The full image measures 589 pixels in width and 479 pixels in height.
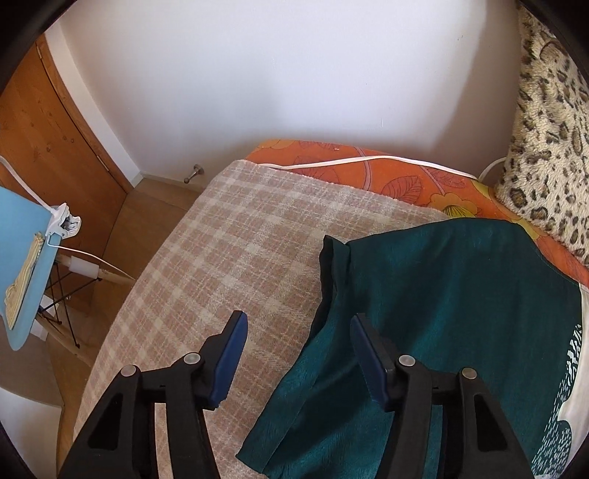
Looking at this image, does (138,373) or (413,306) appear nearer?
(138,373)

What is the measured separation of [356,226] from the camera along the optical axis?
20.2 cm

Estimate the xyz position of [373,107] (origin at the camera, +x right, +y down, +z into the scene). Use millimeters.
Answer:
(116, -227, 278)

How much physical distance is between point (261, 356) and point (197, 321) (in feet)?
0.229

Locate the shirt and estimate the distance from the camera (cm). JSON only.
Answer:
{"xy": [460, 295], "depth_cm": 13.9}

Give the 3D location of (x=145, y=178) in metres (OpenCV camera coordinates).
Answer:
(-0.921, -0.476, 1.101)

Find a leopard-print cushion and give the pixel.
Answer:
(545, 147)

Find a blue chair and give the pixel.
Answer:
(22, 258)

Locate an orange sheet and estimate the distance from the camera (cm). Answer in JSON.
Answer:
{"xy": [405, 181], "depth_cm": 22.2}

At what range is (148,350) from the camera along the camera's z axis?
0.177 meters

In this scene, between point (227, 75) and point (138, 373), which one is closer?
point (138, 373)

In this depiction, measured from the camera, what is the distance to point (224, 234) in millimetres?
232

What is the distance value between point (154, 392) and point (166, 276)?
0.621 feet

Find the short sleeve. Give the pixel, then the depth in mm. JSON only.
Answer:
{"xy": [333, 254], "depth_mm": 168}

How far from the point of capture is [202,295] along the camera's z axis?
19.8cm

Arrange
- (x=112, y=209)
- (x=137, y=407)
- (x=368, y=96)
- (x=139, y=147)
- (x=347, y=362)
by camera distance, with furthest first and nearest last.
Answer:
(x=112, y=209) → (x=139, y=147) → (x=368, y=96) → (x=347, y=362) → (x=137, y=407)

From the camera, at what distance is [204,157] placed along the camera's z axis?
2.068 feet

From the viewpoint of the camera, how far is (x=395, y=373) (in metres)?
0.074

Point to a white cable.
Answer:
(369, 158)

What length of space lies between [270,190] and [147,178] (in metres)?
1.250

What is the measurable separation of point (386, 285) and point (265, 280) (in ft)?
0.327

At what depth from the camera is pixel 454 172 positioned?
217 millimetres

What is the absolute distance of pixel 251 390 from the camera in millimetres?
145
